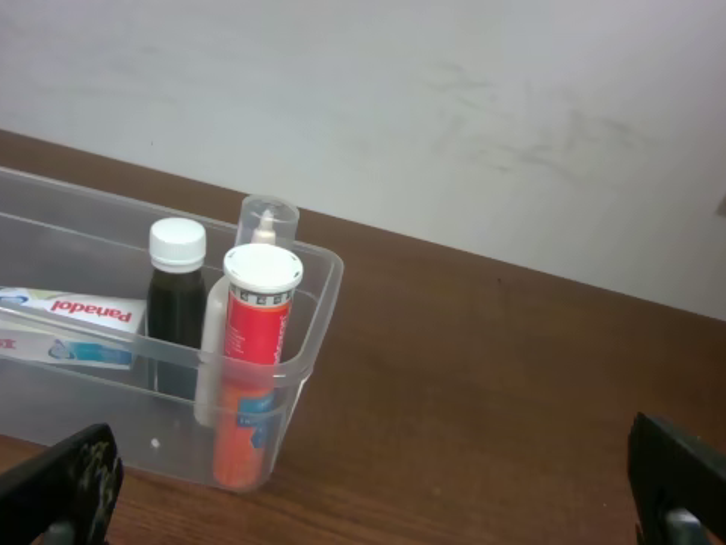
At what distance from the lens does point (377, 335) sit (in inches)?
16.94

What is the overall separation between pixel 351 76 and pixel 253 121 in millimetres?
132

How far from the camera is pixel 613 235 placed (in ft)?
1.937

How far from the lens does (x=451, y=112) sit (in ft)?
1.814

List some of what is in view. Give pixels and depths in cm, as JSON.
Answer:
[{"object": "white wall panel", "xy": [661, 152], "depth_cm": 53.9}, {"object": "container", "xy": [321, 288], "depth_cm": 31.7}]

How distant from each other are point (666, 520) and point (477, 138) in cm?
52.2

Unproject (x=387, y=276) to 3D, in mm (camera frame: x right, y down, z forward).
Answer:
(27, 4, 526)

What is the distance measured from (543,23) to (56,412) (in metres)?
0.535

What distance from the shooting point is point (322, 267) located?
315mm

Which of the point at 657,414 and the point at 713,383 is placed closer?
the point at 657,414

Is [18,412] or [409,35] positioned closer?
[18,412]

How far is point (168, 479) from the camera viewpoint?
0.876 ft

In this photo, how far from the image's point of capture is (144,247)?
0.331 meters

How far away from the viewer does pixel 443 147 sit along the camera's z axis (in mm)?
572

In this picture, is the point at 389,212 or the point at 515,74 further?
the point at 389,212

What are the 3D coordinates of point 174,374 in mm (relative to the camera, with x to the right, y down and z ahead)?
(-86, 46, 221)

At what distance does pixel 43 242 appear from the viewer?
34.1 centimetres

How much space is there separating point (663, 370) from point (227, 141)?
546 mm
